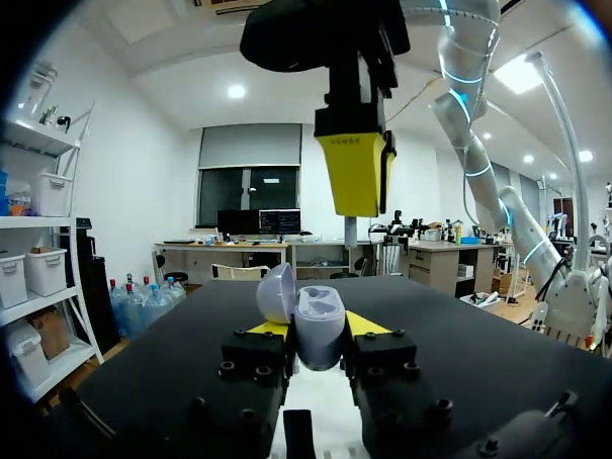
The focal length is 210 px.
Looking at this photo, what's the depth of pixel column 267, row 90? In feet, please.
6.6 feet
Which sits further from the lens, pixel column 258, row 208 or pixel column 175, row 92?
pixel column 258, row 208
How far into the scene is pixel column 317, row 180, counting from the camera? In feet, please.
9.7 feet
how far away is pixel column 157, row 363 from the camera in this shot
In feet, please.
0.6 feet
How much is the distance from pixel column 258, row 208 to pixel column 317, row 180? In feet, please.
3.1 feet
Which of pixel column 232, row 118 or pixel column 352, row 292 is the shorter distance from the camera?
pixel column 352, row 292
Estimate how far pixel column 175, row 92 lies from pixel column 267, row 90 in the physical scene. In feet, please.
3.6 feet
